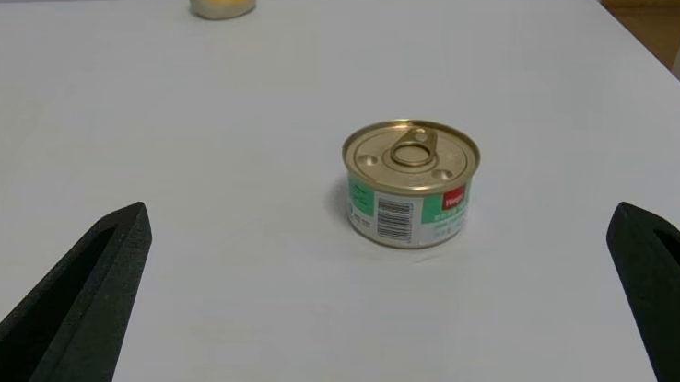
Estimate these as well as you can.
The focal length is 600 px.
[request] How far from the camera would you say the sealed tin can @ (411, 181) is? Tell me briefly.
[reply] 11.8 in or so.
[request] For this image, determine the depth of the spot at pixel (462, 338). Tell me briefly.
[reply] Depth: 10.7 in.
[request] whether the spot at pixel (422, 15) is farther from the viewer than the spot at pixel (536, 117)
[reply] Yes.
